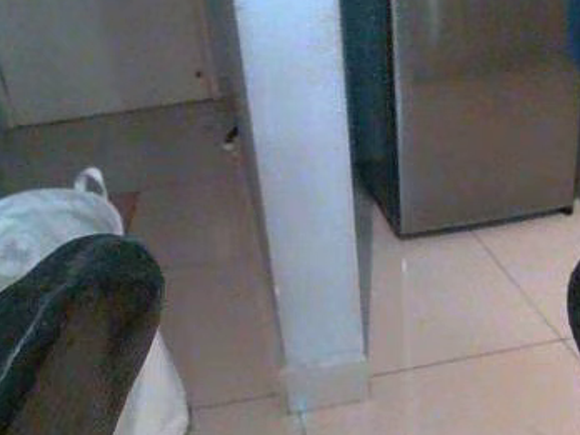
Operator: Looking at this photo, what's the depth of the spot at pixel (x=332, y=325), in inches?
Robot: 44.4
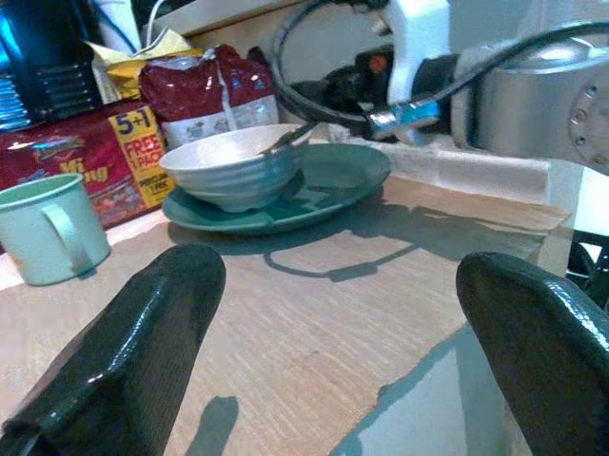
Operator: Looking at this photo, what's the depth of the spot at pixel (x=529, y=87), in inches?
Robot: 7.2
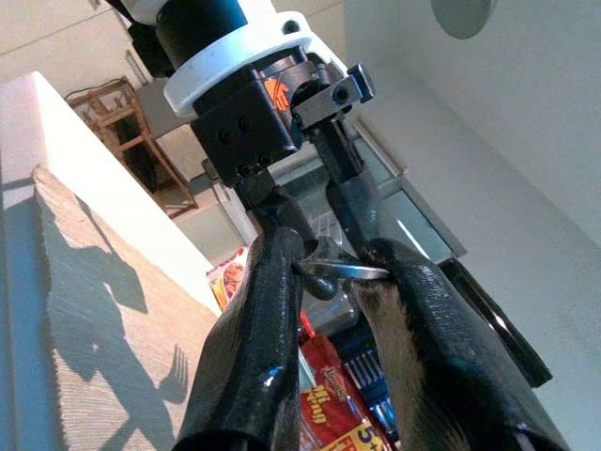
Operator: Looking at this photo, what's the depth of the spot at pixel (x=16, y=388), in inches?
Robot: 6.9
